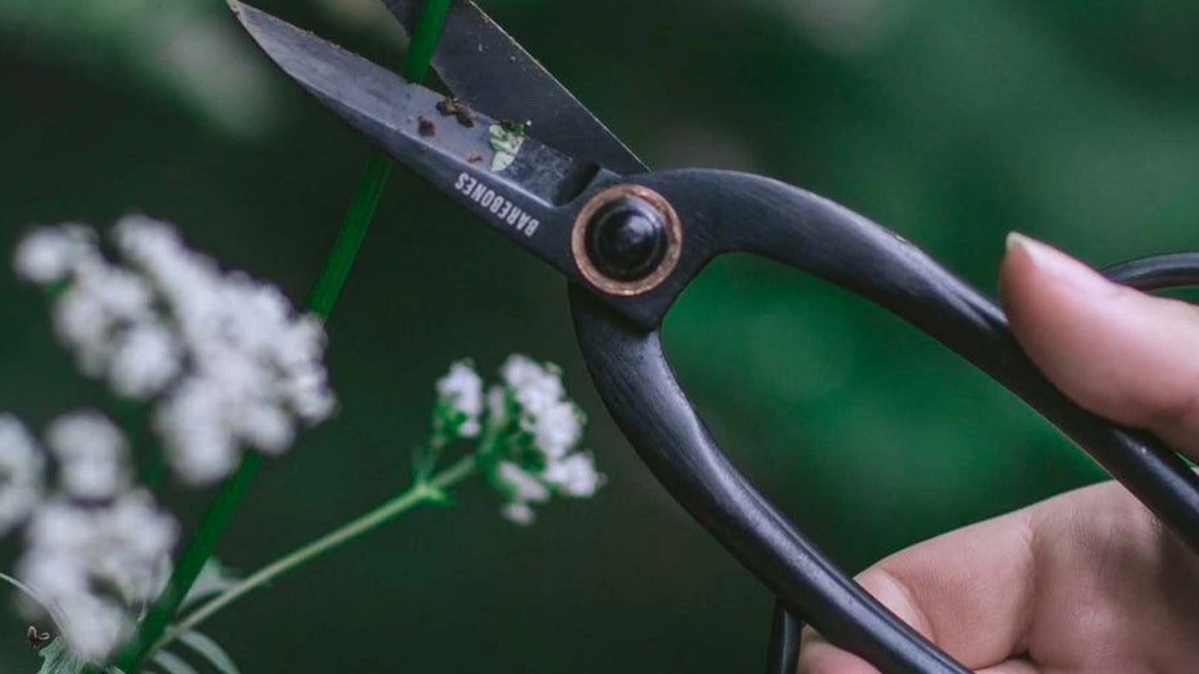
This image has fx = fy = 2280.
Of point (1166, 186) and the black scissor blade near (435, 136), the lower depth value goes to the black scissor blade near (435, 136).
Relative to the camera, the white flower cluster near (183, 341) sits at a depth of 27.1 cm.
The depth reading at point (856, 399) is 42.2 cm.
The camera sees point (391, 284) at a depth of 43.6 cm.
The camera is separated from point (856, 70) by 42.8 cm.
